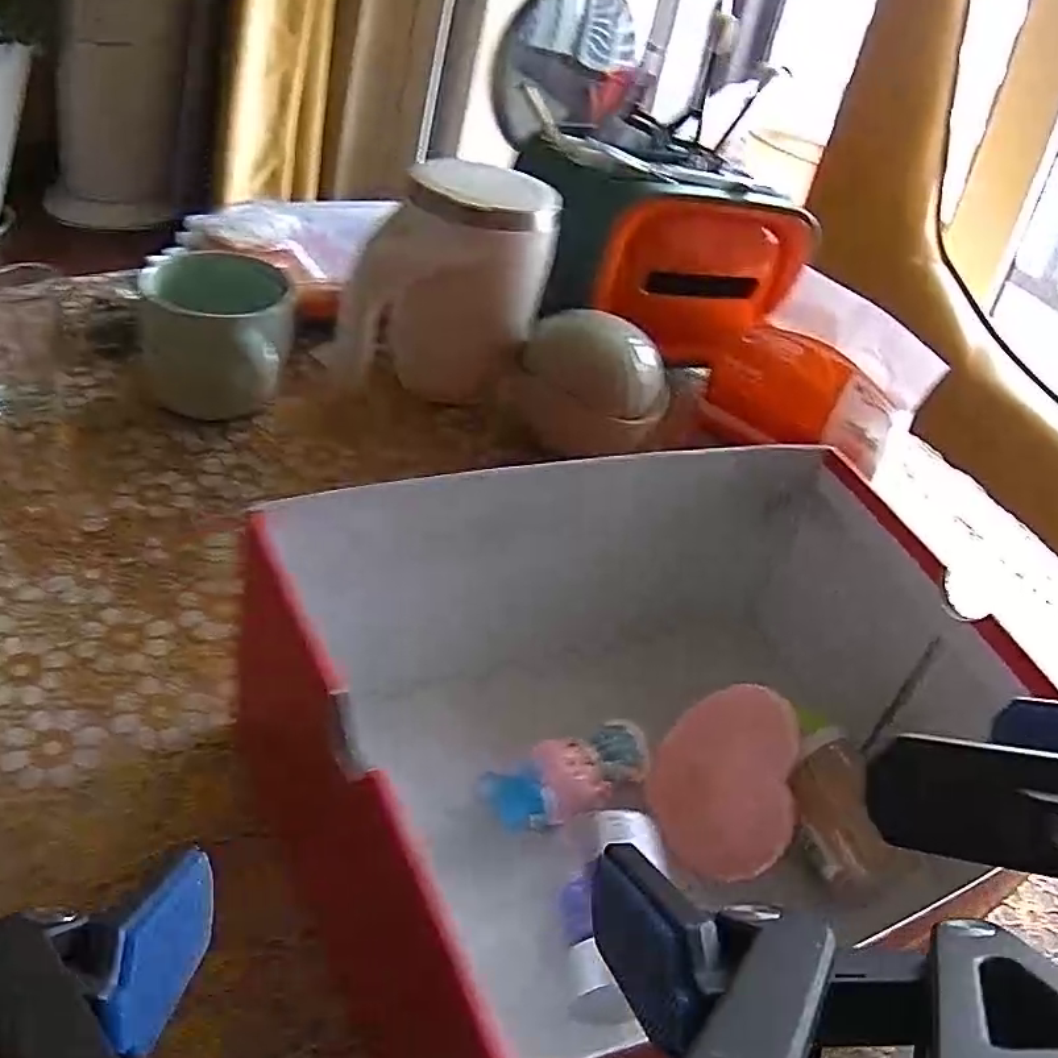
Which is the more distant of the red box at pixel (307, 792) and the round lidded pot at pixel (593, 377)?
round lidded pot
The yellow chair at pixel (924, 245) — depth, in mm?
941
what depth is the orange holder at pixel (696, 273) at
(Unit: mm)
603
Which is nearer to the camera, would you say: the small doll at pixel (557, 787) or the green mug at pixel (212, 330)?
small doll
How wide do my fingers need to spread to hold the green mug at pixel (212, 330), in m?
0.086
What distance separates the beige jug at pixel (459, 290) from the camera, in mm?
534
